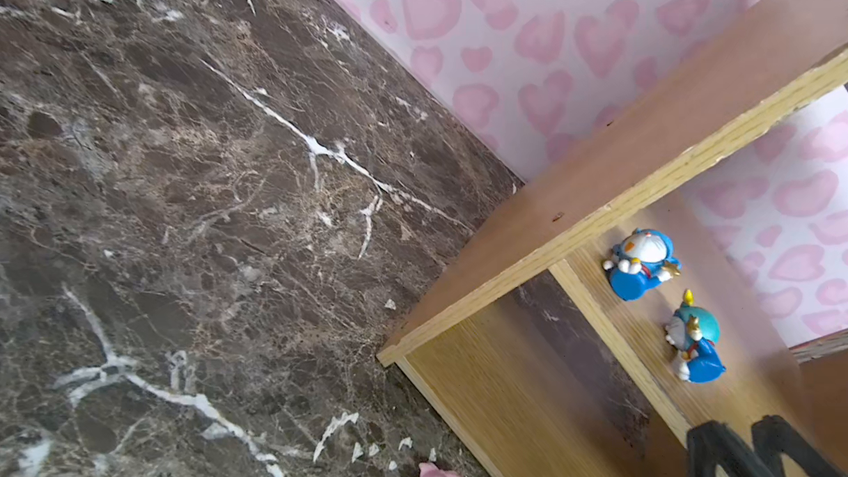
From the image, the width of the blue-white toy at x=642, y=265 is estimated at 31 millimetres.
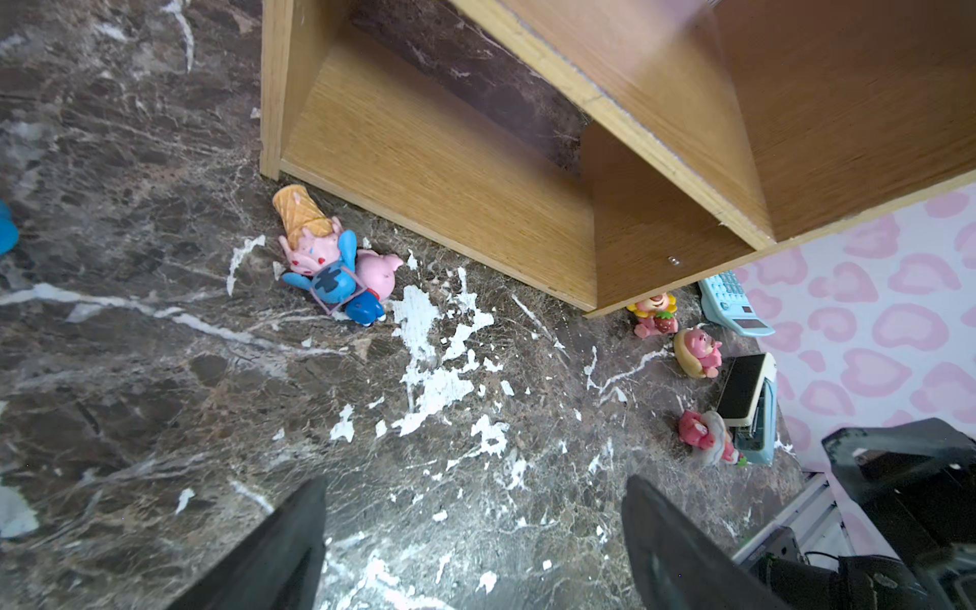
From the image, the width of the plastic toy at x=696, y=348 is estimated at 56 millimetres.
